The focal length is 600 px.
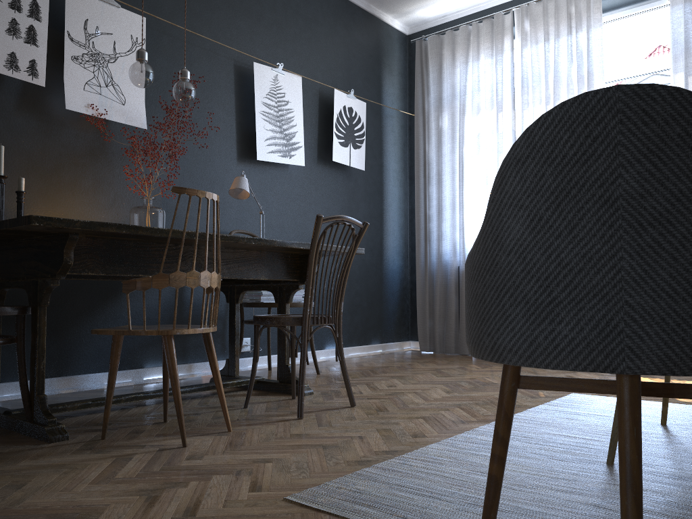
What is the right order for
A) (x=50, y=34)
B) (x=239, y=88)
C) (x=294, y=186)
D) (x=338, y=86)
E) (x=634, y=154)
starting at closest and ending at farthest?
(x=634, y=154)
(x=50, y=34)
(x=239, y=88)
(x=294, y=186)
(x=338, y=86)

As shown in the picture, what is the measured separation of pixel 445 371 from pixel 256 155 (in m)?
1.94

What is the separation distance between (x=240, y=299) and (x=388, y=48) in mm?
3184

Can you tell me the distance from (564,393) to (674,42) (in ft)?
8.68

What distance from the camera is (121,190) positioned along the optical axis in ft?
11.0

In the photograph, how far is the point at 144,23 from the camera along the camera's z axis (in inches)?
133

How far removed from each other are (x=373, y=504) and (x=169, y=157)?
109 inches

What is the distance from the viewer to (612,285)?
97 cm

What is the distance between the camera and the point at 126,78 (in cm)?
328

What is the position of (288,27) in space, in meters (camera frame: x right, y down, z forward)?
(-0.42, -1.78, 4.42)

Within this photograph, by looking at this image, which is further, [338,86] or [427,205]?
[427,205]

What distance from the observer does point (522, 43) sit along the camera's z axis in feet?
15.3

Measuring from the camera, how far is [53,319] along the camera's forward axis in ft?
9.95

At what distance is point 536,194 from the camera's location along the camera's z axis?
3.40 ft

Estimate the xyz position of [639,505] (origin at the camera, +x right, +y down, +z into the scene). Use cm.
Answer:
(47, 38, 96)

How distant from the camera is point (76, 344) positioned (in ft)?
10.2

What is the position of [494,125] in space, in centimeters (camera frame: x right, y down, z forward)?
(121, -118, 490)

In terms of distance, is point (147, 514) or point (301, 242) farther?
point (301, 242)

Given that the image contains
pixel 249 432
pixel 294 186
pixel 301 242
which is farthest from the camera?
pixel 294 186

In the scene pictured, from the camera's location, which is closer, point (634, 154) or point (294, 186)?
point (634, 154)

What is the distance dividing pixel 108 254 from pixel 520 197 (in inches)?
64.8

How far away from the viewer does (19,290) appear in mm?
2911

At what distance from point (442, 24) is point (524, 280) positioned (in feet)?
16.1
